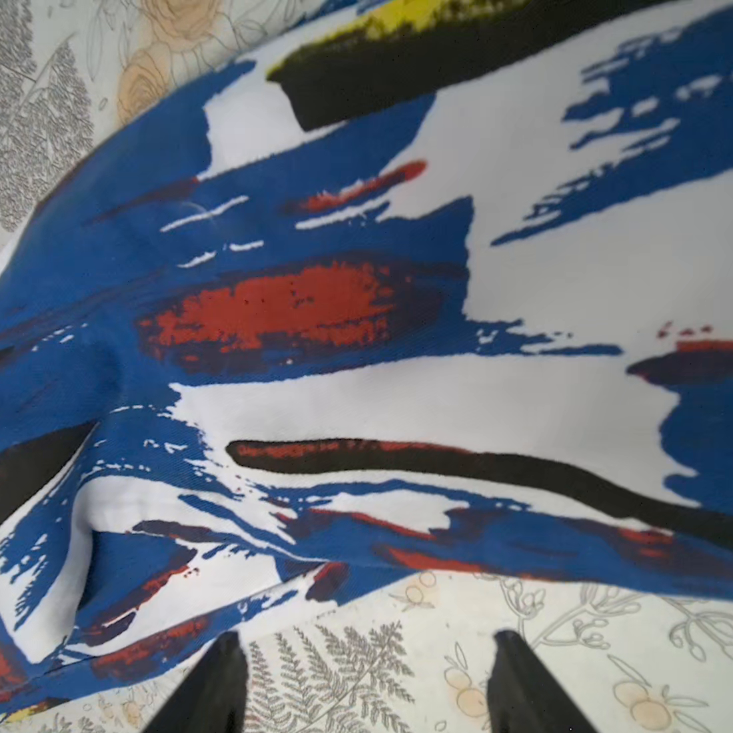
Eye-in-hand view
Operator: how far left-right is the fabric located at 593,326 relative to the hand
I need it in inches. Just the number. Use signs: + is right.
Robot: 2.5
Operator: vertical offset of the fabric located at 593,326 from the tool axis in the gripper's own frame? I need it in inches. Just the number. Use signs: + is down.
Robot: -1.9
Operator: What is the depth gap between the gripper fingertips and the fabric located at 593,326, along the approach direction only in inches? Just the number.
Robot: 2.4
